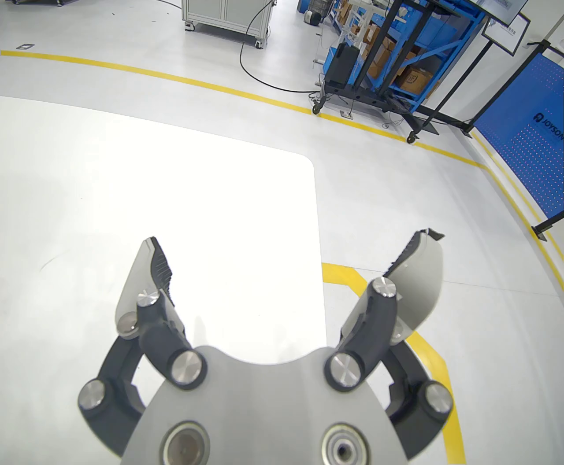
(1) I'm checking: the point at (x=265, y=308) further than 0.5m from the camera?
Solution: no
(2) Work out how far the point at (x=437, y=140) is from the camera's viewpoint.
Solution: 2.3m
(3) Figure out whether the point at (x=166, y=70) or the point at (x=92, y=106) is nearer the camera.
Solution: the point at (x=92, y=106)
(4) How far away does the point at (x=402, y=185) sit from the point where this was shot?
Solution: 1.6m
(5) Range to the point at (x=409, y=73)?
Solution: 2.2m
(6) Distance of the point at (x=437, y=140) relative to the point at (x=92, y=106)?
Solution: 3.2m
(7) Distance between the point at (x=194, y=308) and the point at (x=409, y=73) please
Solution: 3.1m
